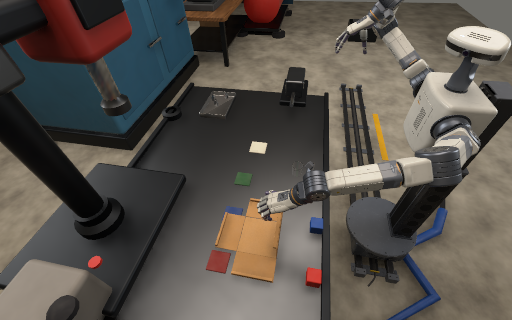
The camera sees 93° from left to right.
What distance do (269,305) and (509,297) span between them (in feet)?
5.934

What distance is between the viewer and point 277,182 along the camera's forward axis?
1218mm

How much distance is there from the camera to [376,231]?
1659 mm

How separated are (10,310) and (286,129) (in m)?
1.338

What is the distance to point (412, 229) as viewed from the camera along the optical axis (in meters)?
1.542

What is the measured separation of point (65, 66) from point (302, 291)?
2.481 metres

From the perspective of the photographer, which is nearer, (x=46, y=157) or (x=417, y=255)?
(x=46, y=157)

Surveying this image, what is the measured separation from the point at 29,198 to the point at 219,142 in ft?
6.965

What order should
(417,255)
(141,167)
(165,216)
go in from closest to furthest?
(165,216)
(141,167)
(417,255)

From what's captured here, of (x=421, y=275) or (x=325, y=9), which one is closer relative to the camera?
(x=421, y=275)

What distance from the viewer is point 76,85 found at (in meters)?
2.191

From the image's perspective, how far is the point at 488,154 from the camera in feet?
8.114

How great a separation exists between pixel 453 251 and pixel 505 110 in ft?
4.402

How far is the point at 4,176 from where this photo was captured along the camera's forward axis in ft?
8.145

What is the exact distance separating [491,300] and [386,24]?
1.844 meters

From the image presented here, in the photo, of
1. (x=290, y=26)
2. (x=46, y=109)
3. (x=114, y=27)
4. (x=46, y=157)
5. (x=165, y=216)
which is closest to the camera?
(x=46, y=157)

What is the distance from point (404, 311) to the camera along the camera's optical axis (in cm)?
150.4

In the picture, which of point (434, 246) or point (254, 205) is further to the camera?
point (434, 246)

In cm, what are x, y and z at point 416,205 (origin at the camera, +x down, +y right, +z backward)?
(25.6, 90.4, -137.6)

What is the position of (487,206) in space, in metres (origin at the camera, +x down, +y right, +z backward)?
(0.392, 1.951, -2.059)

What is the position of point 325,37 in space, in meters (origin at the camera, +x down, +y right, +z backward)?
(-2.394, 1.358, -4.777)

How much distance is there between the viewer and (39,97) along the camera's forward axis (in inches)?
94.43

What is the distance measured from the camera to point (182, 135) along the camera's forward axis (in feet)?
4.910
